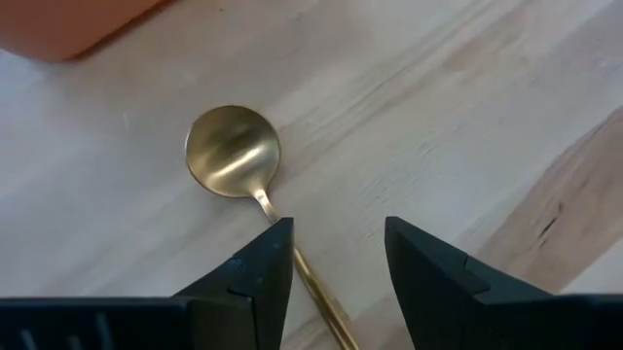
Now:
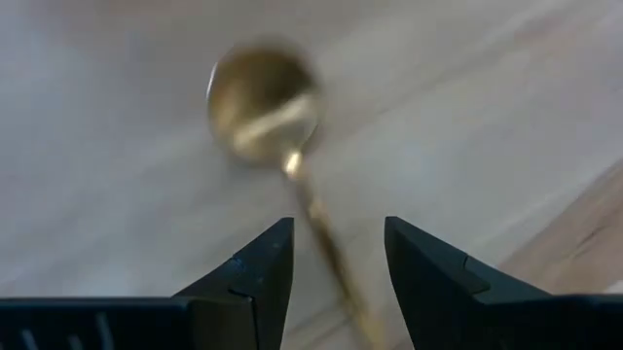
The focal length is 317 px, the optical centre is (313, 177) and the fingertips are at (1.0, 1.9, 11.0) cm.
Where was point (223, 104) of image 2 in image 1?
[197, 155]
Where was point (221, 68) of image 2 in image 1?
[194, 127]
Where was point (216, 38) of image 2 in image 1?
[189, 108]
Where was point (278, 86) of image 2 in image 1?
[239, 135]
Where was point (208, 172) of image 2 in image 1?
[194, 212]
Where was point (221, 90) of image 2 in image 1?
[194, 145]
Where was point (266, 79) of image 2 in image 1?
[228, 131]
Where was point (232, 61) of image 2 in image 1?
[201, 119]
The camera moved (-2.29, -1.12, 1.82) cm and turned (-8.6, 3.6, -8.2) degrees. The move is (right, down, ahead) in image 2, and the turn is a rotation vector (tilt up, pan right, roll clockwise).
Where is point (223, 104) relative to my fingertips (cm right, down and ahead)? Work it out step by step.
In image 1: (197, 155)
Lens distortion: small
Corrected for the turn = (197, 155) rotated by (8.6, -3.6, 8.2) degrees = (179, 86)
Disparity in x = 179 - 223 = -44 px
Pixels from centre = 179 - 313 = -134 px
Depth = (focal length * move right - pixels from centre * move ahead) / disparity = (317 * (-2.29) - (-134) * 1.82) / (-44) = (-725.93 - (-243.88)) / (-44) = -482.05 / (-44) = 11.0 cm
Right of the camera = (x - centre x) * depth / focal length = (223 - 313) * 11.0 / 317 = -3.1 cm
Down from the camera = (y - centre y) * depth / focal length = (104 - 177) * 11.0 / 317 = -2.5 cm
From the fingertips = (right, down, depth) - fingertips = (-3.1, -2.5, 11.0) - (1.0, 1.9, 11.0) = (-4.1, -4.4, 0.0) cm
Between the fingers? no
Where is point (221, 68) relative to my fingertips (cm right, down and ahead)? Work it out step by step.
In image 1: (194, 127)
Lens distortion: small
Corrected for the turn = (194, 127) rotated by (8.6, -3.6, 8.2) degrees = (178, 55)
Disparity in x = 178 - 221 = -43 px
Pixels from centre = 178 - 313 = -135 px
Depth = (focal length * move right - pixels from centre * move ahead) / disparity = (317 * (-2.29) - (-135) * 1.82) / (-43) = (-725.93 - (-245.7)) / (-43) = -480.23 / (-43) = 11.2 cm
Right of the camera = (x - centre x) * depth / focal length = (221 - 313) * 11.2 / 317 = -3.3 cm
Down from the camera = (y - centre y) * depth / focal length = (68 - 177) * 11.2 / 317 = -3.9 cm
From the fingertips = (right, down, depth) - fingertips = (-3.3, -3.9, 11.2) - (1.0, 1.9, 11.0) = (-4.3, -5.8, 0.2) cm
Between the fingers? no
